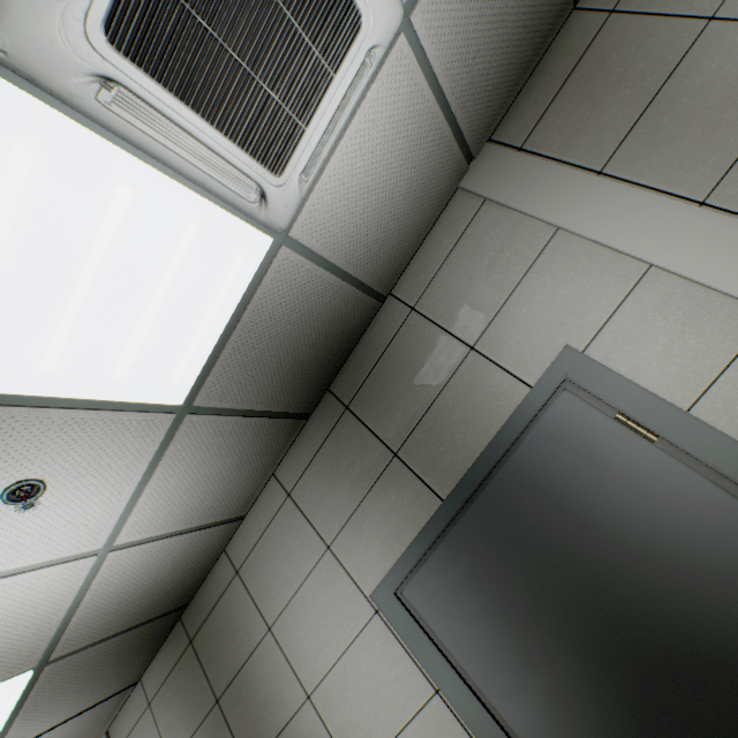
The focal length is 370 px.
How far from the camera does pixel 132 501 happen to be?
6.66ft

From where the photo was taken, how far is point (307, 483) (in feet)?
8.77

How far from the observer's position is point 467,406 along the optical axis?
214 centimetres

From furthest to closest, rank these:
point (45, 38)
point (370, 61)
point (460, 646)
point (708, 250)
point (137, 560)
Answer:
point (137, 560) → point (460, 646) → point (708, 250) → point (370, 61) → point (45, 38)

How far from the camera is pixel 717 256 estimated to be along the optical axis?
64.0 inches

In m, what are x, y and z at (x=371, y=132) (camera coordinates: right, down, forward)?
(0.01, -1.09, 1.70)

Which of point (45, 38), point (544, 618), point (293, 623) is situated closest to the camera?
point (45, 38)

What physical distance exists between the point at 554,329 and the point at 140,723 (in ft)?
15.3

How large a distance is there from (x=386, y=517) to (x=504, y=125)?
8.32 feet

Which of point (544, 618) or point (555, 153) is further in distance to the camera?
point (555, 153)

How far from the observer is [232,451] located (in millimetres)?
2346

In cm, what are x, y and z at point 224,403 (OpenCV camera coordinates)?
(-81, 19, 206)

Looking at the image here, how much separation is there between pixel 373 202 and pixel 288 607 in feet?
8.87

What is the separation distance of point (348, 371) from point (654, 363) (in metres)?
1.73

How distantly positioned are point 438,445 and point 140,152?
6.30 ft

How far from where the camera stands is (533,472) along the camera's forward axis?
190 cm

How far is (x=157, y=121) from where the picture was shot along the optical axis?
112 cm

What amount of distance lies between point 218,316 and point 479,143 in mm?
1852

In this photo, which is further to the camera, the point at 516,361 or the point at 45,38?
the point at 516,361

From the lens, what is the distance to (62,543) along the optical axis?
6.11ft

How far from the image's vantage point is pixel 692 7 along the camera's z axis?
6.04 ft

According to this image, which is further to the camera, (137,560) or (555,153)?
(137,560)

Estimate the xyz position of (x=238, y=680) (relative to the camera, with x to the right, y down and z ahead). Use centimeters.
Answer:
(-97, 232, 274)
